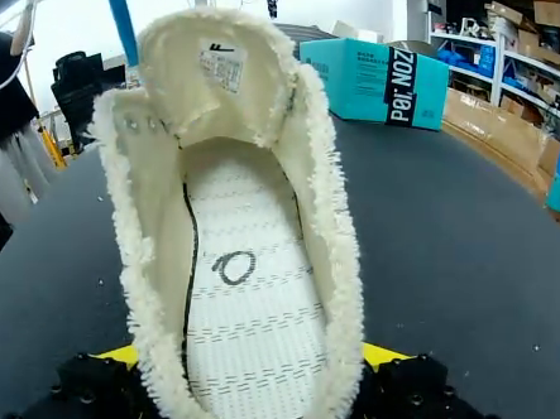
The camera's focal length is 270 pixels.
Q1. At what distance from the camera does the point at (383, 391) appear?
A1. The point at (383, 391) sits about 6.0 cm away.

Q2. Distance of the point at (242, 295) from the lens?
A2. Maybe 10.4 cm.

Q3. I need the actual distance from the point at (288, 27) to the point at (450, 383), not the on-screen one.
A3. Just about 325.1 cm.

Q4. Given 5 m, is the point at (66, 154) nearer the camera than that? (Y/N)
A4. Y.

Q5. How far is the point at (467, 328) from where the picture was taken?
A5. Estimated at 11.3 cm.

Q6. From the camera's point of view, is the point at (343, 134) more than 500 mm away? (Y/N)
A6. N.

